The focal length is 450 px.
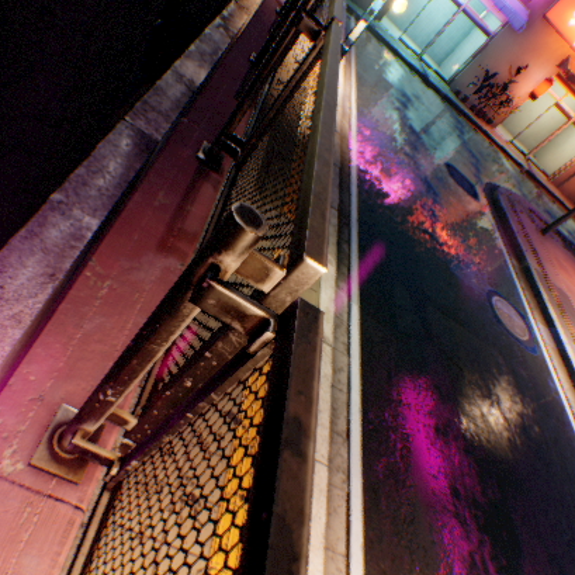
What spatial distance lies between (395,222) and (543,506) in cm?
510

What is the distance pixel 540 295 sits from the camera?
11.2 m

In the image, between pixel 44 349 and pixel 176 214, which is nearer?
pixel 44 349

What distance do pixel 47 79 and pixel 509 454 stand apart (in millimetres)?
7403

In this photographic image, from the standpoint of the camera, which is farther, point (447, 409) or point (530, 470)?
point (530, 470)

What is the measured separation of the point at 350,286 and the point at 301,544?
5.77 metres

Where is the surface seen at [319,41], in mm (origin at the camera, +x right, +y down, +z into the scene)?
(181, -1479, 2873)

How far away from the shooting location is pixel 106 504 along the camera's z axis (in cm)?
147

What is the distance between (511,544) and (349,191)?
5.76 m

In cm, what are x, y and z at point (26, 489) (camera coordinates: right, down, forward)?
(-93, 72, 147)

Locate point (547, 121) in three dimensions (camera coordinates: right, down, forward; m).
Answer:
(13.64, -8.67, 25.78)

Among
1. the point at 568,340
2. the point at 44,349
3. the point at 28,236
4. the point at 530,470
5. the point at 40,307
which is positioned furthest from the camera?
the point at 568,340

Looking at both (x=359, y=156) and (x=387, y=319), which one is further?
(x=359, y=156)

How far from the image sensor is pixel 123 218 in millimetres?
2580

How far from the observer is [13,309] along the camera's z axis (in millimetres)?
2634

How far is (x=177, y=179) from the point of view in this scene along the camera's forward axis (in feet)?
10.3

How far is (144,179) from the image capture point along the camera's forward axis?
2.93 m

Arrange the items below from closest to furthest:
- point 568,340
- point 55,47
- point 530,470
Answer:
point 55,47
point 530,470
point 568,340

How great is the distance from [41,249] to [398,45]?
69.6ft

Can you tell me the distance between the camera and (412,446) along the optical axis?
16.5ft

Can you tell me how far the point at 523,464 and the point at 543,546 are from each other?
111 cm

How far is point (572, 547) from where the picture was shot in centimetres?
585

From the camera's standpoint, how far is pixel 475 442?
591 cm
